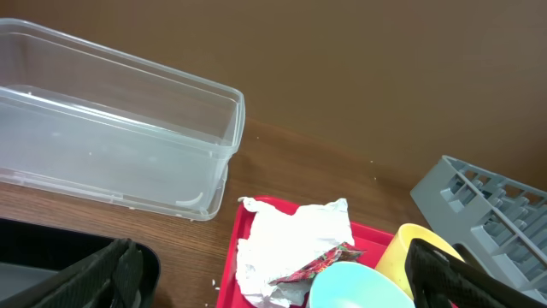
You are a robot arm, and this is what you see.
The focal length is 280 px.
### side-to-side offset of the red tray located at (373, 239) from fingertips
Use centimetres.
14 cm to the right

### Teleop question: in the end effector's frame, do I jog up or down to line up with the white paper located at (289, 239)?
down

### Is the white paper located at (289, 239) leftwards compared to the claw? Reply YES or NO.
NO

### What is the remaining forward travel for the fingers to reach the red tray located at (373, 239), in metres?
0.23 m

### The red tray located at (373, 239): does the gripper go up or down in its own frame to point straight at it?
down

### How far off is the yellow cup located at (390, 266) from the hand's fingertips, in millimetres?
242 mm

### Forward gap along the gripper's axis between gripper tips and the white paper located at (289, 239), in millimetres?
170 mm

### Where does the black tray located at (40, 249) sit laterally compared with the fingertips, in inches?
7 in to the left

